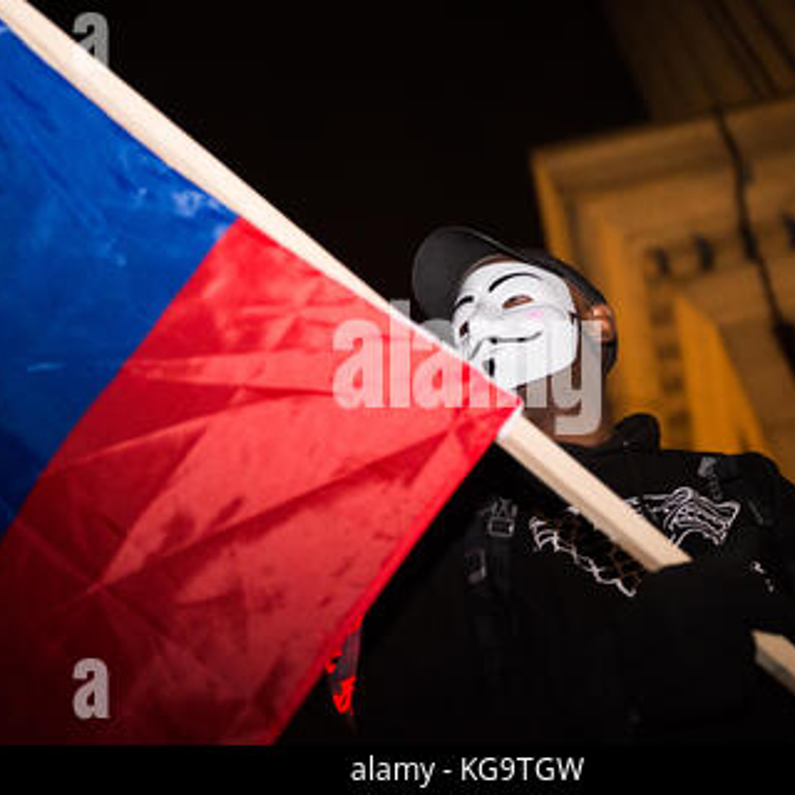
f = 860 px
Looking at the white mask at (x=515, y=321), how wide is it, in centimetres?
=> 16.9 centimetres.
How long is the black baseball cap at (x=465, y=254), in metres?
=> 0.293 metres.
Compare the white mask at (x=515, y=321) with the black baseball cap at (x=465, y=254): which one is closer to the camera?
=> The white mask.
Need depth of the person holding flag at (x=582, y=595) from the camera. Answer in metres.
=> 0.944 metres.
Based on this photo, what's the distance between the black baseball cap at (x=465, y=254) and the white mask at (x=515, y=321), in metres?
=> 0.246 metres.
